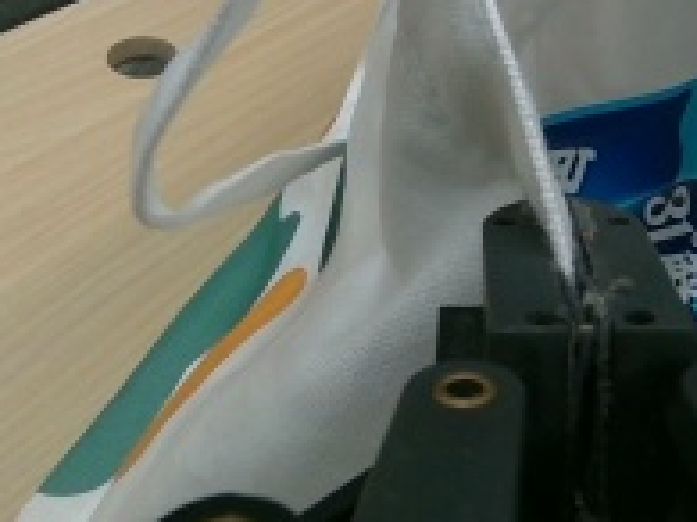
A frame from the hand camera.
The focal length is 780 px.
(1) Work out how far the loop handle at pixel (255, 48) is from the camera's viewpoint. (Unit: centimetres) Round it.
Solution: Roughly 62 centimetres.
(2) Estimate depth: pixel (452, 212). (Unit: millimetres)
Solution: 149 millimetres or so.
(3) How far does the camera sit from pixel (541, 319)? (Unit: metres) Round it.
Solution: It's roughly 0.08 metres from the lens.
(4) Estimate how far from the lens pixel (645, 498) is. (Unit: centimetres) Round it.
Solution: Estimated at 8 centimetres.
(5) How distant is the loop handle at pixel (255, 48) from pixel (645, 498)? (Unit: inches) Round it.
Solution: I'd say 23 inches.
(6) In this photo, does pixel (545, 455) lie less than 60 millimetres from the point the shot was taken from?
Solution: no
